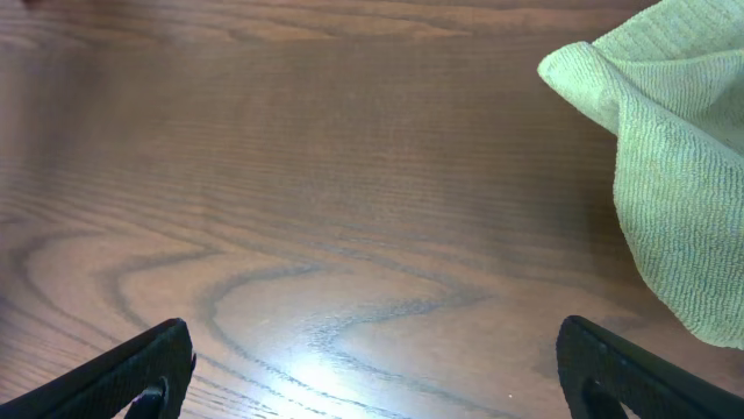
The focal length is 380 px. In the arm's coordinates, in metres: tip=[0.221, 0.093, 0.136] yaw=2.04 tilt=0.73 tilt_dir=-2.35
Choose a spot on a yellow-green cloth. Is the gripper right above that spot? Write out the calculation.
Yellow-green cloth: pixel (652, 80)
Going straight down, the gripper lands at: (433, 323)
Gap right in the image ≈ 0.134 m
Gap up in the image ≈ 0.139 m
Image right, in the arm's axes = (cos(yaw), sin(yaw)) = (cos(2.04), sin(2.04)) = (-0.452, 0.892)
Image up, in the arm's axes = (-sin(yaw), cos(yaw)) = (-0.892, -0.452)
Move = gap right * image right + gap up * image up = 0.134 * (-0.452, 0.892) + 0.139 * (-0.892, -0.452) = (-0.185, 0.057) m
New position = tip + move = (0.221, 0.093) + (-0.185, 0.057) = (0.036, 0.150) m
Length of the move = sqrt((-0.185)^2 + 0.057^2) = 0.194 m
Lined up (within 0.02 m)? 0.194 >= 0.02, so no
